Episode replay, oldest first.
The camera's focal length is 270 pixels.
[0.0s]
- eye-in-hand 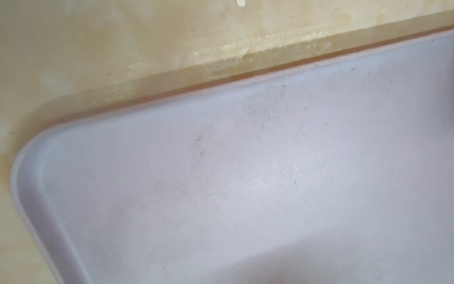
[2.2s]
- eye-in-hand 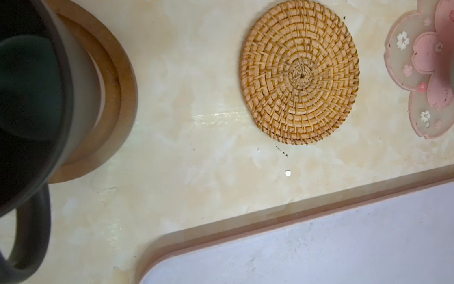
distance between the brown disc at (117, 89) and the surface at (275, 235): 16.5 centimetres.
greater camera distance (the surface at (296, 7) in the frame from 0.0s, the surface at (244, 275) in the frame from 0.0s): The surface at (244, 275) in the frame from 0.0s.
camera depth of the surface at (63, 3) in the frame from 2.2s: 18.1 centimetres.
